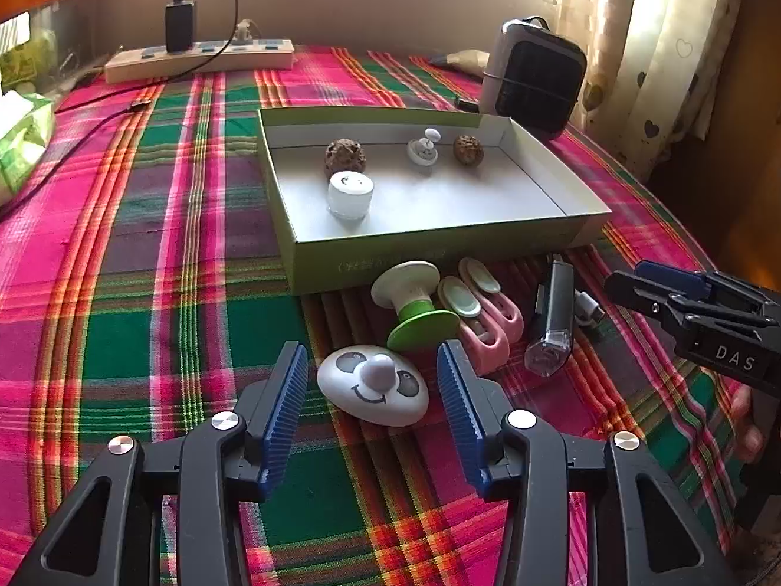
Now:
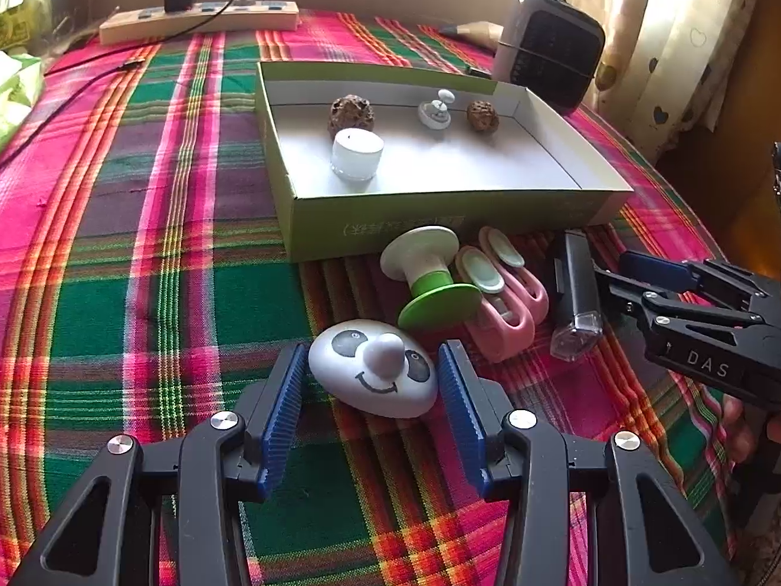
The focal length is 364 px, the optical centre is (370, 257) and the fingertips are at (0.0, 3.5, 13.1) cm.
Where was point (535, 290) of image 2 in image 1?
[511, 312]
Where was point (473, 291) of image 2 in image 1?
[452, 317]
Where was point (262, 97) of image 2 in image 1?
[262, 142]
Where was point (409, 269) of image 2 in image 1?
[396, 298]
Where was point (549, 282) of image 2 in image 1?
[529, 303]
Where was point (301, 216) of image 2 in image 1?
[301, 256]
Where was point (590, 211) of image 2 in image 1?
[569, 235]
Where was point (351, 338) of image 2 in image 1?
[352, 358]
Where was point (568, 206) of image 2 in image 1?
[547, 233]
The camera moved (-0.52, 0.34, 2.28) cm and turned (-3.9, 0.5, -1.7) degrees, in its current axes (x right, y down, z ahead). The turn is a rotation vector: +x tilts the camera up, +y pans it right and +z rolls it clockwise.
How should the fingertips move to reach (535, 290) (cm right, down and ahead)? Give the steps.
In image 1: (511, 312)
Lens distortion: too large to triangulate
Depth by eye ≈ 14.9 cm
Right of the camera ≈ 7.3 cm
Down from the camera ≈ 1.5 cm
Offset = (right, down, depth) − fingertips = (7.3, 1.5, 14.9) − (0.0, 3.5, 13.1) = (7.3, -2.0, 1.8) cm
Between the fingers? no
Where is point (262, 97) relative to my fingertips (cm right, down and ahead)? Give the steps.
In image 1: (262, 142)
Lens distortion: too large to triangulate
Depth by eye ≈ 18.5 cm
Right of the camera ≈ -6.1 cm
Down from the camera ≈ -9.0 cm
Offset = (right, down, depth) − fingertips = (-6.1, -9.0, 18.5) − (0.0, 3.5, 13.1) = (-6.1, -12.5, 5.4) cm
Between the fingers? no
